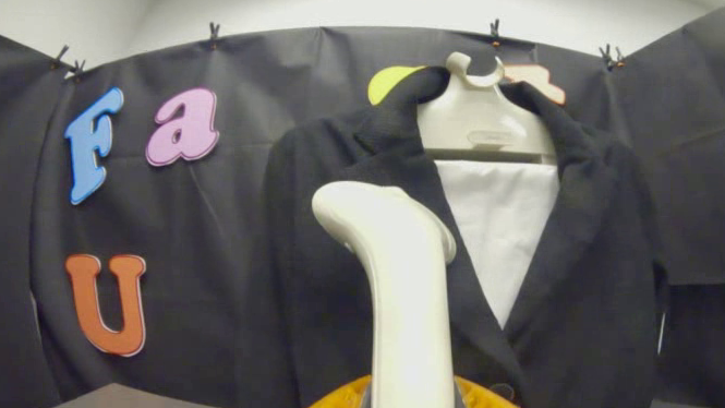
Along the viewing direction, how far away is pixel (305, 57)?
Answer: Roughly 824 millimetres from the viewpoint.
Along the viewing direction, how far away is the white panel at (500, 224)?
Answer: Roughly 268 millimetres from the viewpoint.
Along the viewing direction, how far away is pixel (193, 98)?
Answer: Roughly 786 millimetres from the viewpoint.
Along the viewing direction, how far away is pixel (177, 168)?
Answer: Roughly 750 millimetres from the viewpoint.
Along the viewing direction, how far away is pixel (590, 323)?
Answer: Roughly 229 millimetres from the viewpoint.
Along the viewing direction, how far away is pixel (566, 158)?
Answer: Roughly 285 millimetres from the viewpoint.
